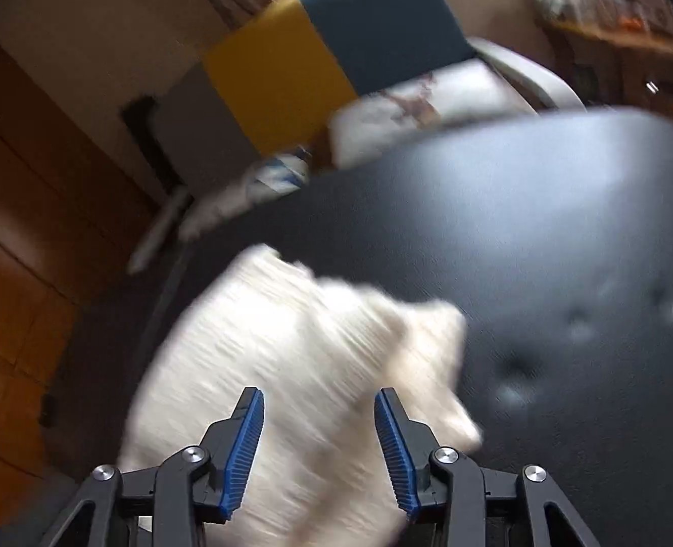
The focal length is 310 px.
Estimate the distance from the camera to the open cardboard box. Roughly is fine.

not visible

What distance separates the deer-print pillow from the camera? Roughly is fine.

~0.61 meters

